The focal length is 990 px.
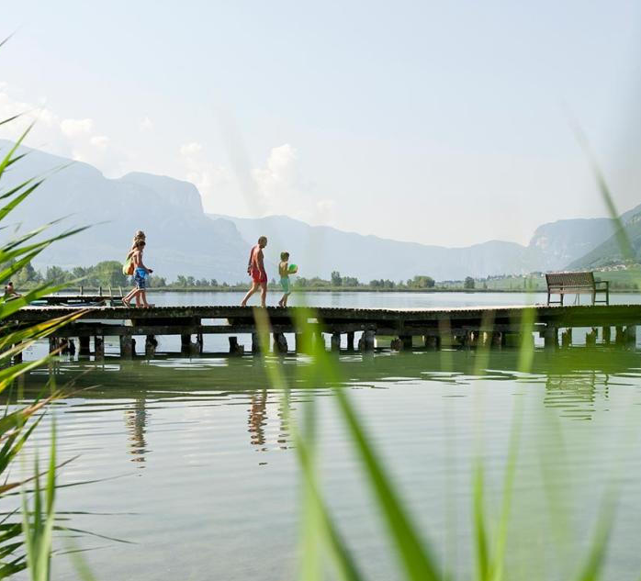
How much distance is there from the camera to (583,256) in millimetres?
1195

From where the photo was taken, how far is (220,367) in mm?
23213

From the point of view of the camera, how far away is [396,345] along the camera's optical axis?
2872cm

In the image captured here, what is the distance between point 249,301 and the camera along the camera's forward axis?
105ft

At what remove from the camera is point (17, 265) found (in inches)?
121

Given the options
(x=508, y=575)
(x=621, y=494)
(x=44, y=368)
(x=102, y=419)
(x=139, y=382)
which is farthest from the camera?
(x=44, y=368)

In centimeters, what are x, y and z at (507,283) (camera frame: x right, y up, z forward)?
(25, 1, 135)

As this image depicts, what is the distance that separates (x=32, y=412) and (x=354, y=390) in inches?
549

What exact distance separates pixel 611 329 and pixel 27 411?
3749cm

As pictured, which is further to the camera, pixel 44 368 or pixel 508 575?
pixel 44 368

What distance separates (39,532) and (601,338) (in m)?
37.8

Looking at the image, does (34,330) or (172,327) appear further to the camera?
(172,327)

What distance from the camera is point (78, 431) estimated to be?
12.3m

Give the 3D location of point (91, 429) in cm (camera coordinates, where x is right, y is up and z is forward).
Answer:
(-291, -176, 1259)

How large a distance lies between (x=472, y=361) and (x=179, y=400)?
35.5ft

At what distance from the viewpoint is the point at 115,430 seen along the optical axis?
492 inches

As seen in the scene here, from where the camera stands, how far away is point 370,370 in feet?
72.3

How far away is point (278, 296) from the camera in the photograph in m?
33.7

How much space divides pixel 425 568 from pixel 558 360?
3.33 ft

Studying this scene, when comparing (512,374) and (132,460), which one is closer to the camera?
(132,460)

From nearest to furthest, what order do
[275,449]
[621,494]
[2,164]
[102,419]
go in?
[2,164]
[621,494]
[275,449]
[102,419]

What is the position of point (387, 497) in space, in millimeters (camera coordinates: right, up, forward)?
(39, -120, 574)

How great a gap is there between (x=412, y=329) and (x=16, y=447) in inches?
995
